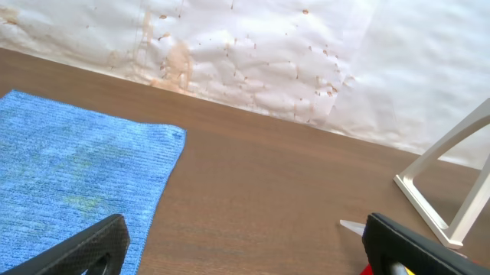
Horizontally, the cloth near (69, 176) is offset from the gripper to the left.
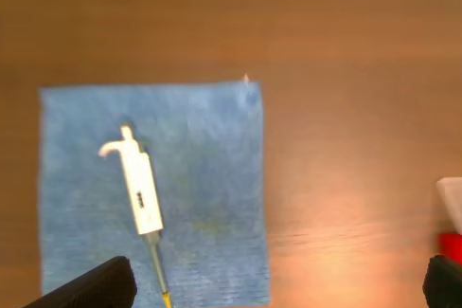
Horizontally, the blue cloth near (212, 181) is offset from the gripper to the left.
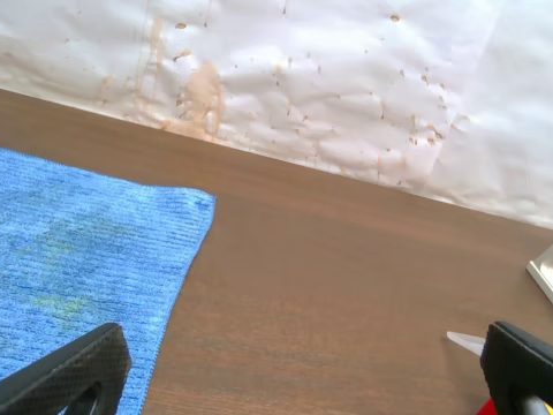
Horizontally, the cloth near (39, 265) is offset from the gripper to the left.
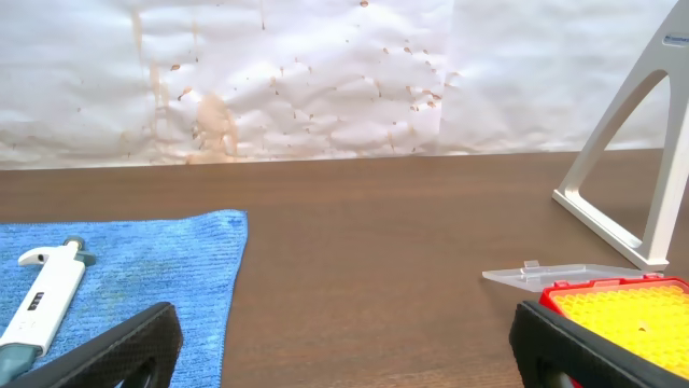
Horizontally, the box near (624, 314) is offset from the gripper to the right.
